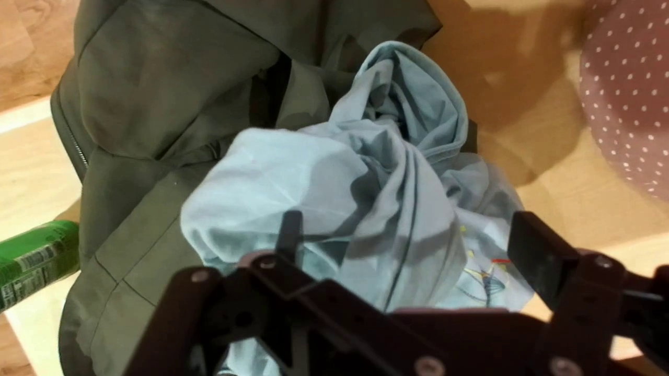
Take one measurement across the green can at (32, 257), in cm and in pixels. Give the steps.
True size ≈ 6.0 cm
Edge pixels: (20, 234), (48, 284)
Apparent size = sqrt((48 - 20)^2 + (284 - 234)^2) = 57 px
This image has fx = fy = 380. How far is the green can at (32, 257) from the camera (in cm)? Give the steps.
Depth = focal length * true size / apparent size = 380 * 6.0 / 57 = 40.0 cm
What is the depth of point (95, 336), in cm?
37.4
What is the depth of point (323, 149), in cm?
16.3
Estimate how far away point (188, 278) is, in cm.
10.5
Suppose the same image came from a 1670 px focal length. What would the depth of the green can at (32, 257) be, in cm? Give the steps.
Depth = focal length * true size / apparent size = 1670 * 6.0 / 57 = 175.8 cm
